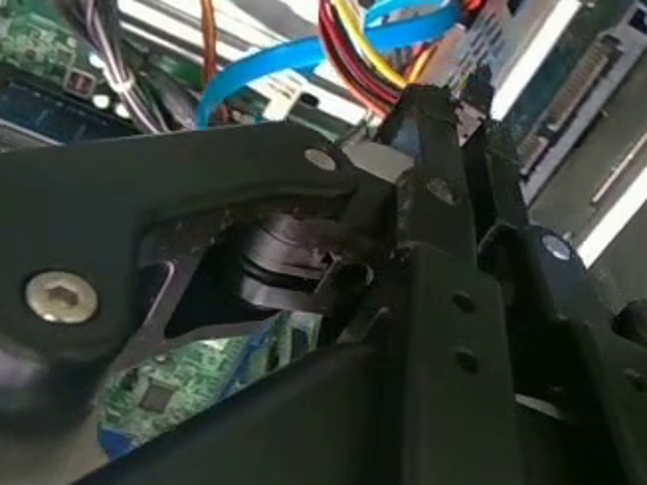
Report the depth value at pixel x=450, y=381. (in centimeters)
7.8

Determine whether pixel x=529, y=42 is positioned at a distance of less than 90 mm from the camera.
no

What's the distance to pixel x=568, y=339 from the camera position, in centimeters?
10.0

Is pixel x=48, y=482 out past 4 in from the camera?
no

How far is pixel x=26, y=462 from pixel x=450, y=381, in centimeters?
3.8

